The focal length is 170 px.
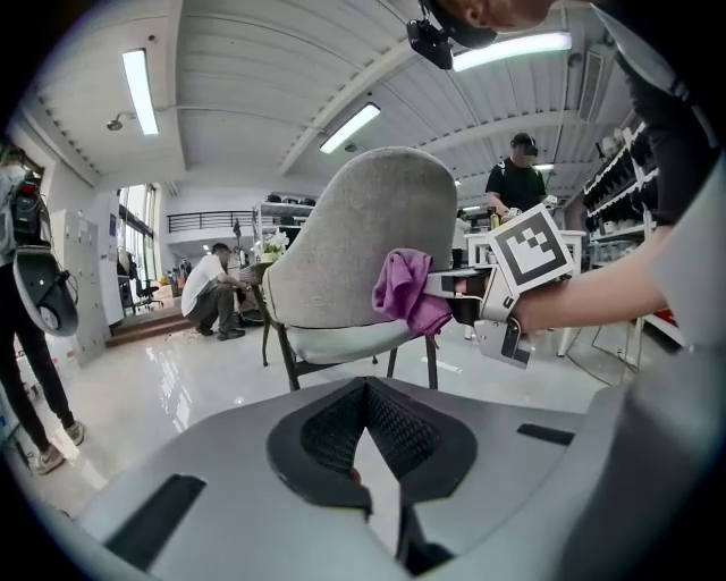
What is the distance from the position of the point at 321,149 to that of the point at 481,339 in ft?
10.678

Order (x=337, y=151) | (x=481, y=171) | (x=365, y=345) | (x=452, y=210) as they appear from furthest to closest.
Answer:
(x=481, y=171)
(x=337, y=151)
(x=365, y=345)
(x=452, y=210)

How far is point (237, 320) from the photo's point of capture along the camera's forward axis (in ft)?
6.465

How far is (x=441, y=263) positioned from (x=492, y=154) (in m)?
4.659

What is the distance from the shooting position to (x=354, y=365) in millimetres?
1092

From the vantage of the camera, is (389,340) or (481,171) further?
(481,171)

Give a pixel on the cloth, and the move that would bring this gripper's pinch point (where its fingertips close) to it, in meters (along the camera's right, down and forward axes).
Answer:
(405,293), offset (0.048, -0.052, 0.115)

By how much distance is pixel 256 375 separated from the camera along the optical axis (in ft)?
3.157

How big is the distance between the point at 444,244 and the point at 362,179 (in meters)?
0.183

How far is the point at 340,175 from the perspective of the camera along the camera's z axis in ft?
0.679

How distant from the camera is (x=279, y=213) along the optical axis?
3142 millimetres

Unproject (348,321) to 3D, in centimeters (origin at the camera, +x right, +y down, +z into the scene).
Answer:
(-2.4, 4.8, 27.5)

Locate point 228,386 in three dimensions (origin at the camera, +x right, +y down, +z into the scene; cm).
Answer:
(-83.7, 58.5, 82.6)

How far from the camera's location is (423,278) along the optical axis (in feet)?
0.705

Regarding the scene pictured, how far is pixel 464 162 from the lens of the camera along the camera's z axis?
3.190m

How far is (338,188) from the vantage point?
21.2 cm

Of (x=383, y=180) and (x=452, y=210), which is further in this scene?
(x=452, y=210)

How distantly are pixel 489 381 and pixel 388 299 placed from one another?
955 millimetres
